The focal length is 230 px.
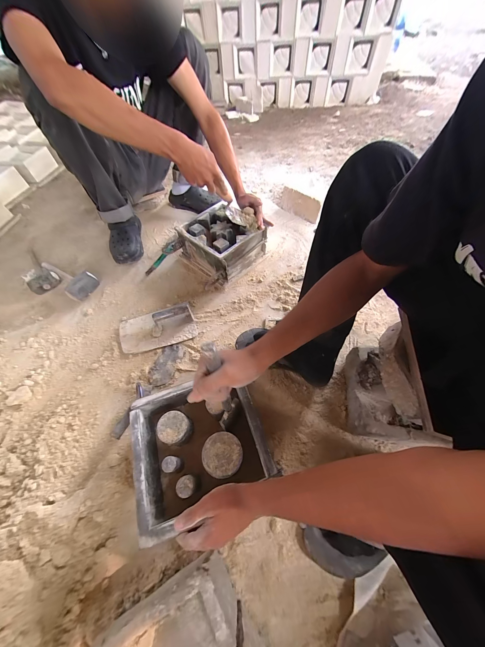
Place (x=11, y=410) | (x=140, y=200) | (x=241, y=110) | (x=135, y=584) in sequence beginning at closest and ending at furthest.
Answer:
1. (x=135, y=584)
2. (x=11, y=410)
3. (x=140, y=200)
4. (x=241, y=110)

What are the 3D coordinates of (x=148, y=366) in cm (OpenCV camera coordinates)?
(-26.5, 12.0, 64.1)

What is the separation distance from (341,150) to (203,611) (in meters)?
2.022

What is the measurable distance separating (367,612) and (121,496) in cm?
50.3

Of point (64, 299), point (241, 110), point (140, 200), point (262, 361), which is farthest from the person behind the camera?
point (241, 110)

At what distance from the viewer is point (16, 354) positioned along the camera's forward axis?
68.2 cm

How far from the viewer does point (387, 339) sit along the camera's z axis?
1.540ft

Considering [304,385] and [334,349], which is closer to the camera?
[334,349]

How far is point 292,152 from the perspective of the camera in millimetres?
1435

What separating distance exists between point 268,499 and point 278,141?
1938mm

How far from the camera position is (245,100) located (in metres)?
2.021

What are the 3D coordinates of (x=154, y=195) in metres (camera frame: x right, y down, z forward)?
(-0.381, -0.553, 0.982)

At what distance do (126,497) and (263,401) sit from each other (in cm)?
36.2

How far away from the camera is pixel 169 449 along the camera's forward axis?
0.486 metres

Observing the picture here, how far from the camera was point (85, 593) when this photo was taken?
0.411m

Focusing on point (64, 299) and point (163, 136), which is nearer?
point (163, 136)

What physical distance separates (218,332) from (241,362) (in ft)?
1.276

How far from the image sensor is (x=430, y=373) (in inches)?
16.24

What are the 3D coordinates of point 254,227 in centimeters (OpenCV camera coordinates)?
(3.8, -31.8, 75.0)

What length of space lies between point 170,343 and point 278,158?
4.513 feet

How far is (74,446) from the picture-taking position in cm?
53.3

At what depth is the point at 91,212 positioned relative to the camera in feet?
3.430

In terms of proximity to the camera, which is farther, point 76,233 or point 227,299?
point 76,233
